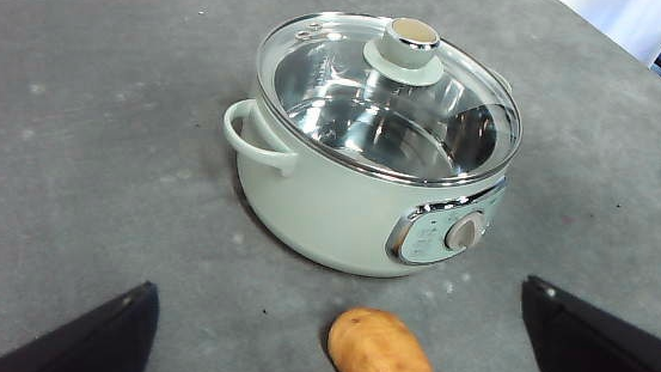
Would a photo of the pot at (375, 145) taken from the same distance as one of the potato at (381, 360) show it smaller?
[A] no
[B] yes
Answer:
A
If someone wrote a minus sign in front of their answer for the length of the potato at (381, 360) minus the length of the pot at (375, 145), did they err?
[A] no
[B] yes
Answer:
A
